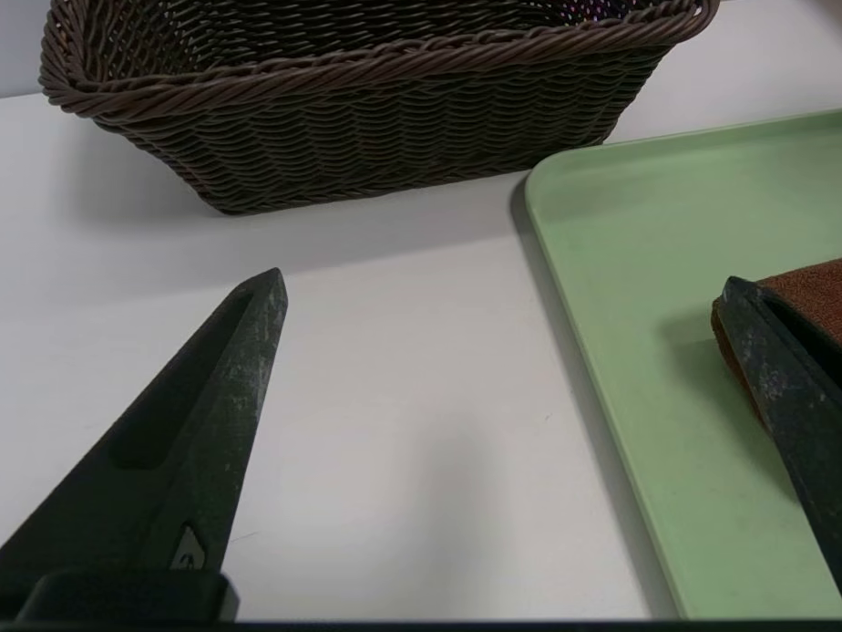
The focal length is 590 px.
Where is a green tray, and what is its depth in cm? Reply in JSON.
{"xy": [751, 202], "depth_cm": 31.5}
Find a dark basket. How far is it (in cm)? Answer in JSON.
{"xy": [313, 88], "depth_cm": 23.6}
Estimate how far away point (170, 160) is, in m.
0.281
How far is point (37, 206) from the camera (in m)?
0.343
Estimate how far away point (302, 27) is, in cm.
39.4
